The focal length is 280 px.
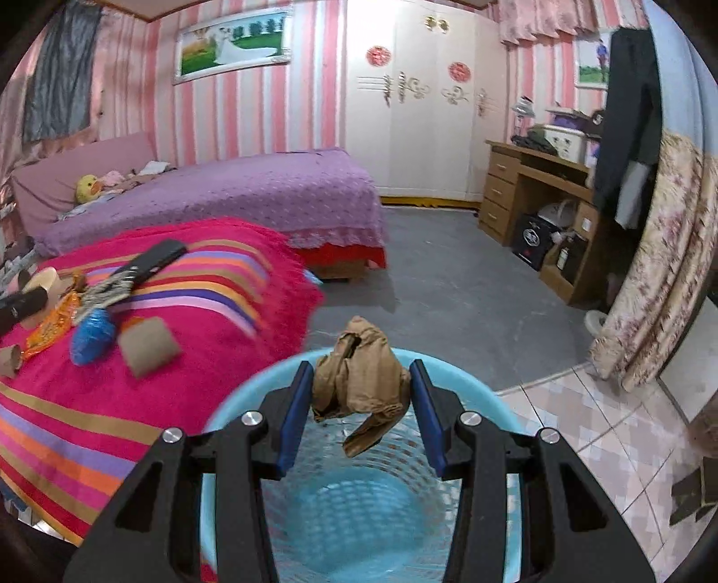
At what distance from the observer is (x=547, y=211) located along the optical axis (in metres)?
1.486

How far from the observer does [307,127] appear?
96.61 inches

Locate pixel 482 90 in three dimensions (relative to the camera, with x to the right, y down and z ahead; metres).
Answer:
(1.144, -1.908, 1.871)

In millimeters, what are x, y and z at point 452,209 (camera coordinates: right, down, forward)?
(883, -807, 2447)

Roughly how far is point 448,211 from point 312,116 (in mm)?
1688

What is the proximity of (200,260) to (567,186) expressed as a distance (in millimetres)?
1604

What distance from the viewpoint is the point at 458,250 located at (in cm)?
167.3

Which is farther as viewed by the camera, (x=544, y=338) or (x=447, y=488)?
(x=544, y=338)

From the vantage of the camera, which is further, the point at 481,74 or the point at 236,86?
the point at 236,86

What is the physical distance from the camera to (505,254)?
166.1cm

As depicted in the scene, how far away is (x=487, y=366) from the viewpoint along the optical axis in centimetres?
87.6

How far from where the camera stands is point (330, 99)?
2.317m

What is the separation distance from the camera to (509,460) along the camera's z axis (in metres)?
0.060

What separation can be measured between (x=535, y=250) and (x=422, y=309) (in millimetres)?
990

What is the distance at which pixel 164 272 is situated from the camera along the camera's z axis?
0.344 m

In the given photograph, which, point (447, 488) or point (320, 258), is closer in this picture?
point (447, 488)

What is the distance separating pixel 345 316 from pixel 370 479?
2.590ft

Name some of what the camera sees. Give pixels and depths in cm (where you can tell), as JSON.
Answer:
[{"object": "crumpled brown paper wad", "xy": [359, 380], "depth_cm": 9.9}, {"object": "light blue basket", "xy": [250, 395], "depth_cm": 20.1}, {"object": "blue plastic bag", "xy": [92, 341]}, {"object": "flattened brown paper cup", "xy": [151, 345], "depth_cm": 19.6}, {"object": "orange snack wrapper", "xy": [47, 331]}]
